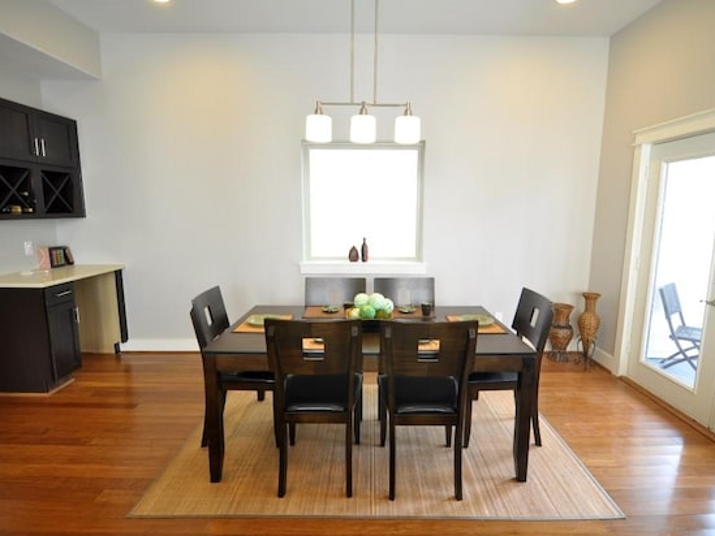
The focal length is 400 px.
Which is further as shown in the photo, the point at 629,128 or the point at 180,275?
the point at 180,275

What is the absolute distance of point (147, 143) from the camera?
12.9ft

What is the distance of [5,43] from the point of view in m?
3.04

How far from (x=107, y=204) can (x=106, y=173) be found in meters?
0.30

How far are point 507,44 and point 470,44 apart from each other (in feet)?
1.13

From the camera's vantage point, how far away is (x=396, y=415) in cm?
200

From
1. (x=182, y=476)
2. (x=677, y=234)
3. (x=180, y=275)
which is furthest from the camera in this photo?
(x=180, y=275)

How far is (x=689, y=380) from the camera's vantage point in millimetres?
2796

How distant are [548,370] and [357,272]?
80.5 inches

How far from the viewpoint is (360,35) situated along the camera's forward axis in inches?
145

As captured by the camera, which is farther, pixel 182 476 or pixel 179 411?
pixel 179 411

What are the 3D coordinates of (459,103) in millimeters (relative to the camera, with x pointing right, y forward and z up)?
(978, 3758, 1579)

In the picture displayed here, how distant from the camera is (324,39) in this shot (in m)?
3.70

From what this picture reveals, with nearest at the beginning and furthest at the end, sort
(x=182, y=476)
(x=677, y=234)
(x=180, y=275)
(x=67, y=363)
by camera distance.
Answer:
(x=182, y=476) < (x=677, y=234) < (x=67, y=363) < (x=180, y=275)

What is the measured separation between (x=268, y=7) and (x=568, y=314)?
3783mm

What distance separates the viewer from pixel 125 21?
3551mm

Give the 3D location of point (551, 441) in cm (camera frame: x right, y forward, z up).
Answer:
(126, 252, -112)

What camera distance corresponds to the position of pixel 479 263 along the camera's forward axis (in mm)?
3997

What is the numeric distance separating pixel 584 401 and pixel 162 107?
14.9ft

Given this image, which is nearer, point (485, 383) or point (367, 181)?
point (485, 383)

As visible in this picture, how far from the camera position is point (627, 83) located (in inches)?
134

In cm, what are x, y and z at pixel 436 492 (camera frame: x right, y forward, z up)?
(42, 208, -118)

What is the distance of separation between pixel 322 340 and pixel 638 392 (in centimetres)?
284
